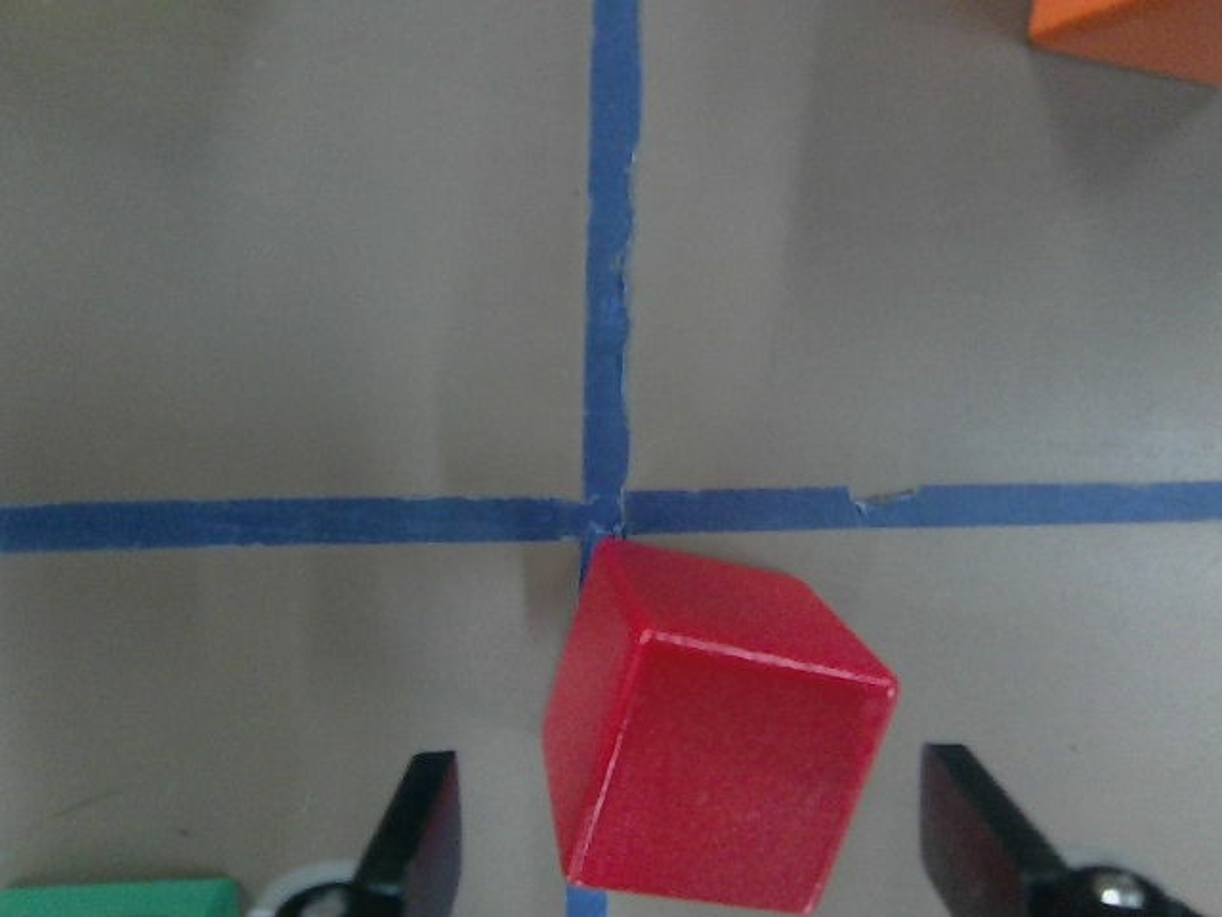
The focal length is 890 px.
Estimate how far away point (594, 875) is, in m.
0.152
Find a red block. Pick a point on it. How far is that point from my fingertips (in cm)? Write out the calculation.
Where the fingertips would meet: pixel (684, 779), depth ≈ 16.0 cm
Red block: pixel (718, 715), depth ≈ 14.7 cm
Forward = object depth - fingertip depth = 14.7 - 16.0 = -1.3 cm
Right of the fingertips ≈ 0.5 cm
Down from the fingertips ≈ -1.5 cm
Total distance = sqrt(forward^2 + right^2 + down^2) = sqrt((-1.3)^2 + 0.5^2 + (-1.5)^2) = 2.0 cm
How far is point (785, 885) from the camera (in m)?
0.157
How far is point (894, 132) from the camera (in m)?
0.177
